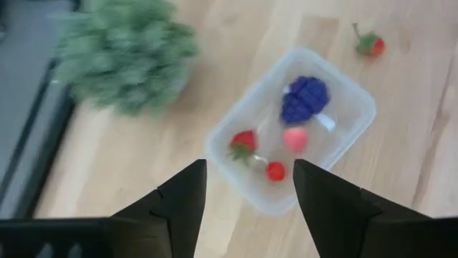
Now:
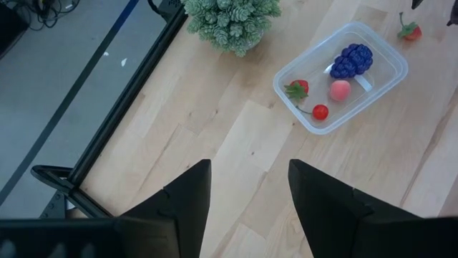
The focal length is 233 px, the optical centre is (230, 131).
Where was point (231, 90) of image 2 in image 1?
[164, 153]
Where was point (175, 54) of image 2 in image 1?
[89, 113]
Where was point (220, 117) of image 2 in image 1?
hidden
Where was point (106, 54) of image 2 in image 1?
[55, 84]
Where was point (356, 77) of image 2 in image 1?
[314, 113]
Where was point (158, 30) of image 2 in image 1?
hidden
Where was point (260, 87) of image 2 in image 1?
[199, 144]
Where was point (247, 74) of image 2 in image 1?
[181, 129]
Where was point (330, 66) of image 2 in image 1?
[280, 103]
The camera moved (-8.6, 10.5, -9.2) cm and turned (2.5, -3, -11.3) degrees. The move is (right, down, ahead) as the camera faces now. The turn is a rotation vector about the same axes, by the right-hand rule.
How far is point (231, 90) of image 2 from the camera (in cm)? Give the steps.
Same point in image 1: (164, 153)
Lens distortion: small
Without the rotation = (164, 153) rotated by (-2.5, 3, 11.3) degrees = (173, 151)
Disparity in y = 151 - 90 = 61 px
Pixels from centre = 151 - 131 = 20 px
Depth = (focal length × move down - pixels from centre × move ahead) / disparity = (233 × 10.5 - 20 × (-9.2)) / 61 = (2446.5 - (-184)) / 61 = 2630.5 / 61 = 43.1 cm
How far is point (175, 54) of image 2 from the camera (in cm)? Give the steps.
Same point in image 1: (89, 113)
Lens distortion: small
Without the rotation = (89, 113) rotated by (-2.5, 3, 11.3) degrees = (111, 98)
Disparity in x = 111 - 175 = -64 px
Pixels from centre = 111 - 230 = -119 px
Depth = (focal length × move right - pixels from centre × move ahead) / disparity = (233 × (-8.6) - (-119) × (-9.2)) / (-64) = (-2003.8 - 1094.8) / (-64) = -3098.6 / (-64) = 48.4 cm
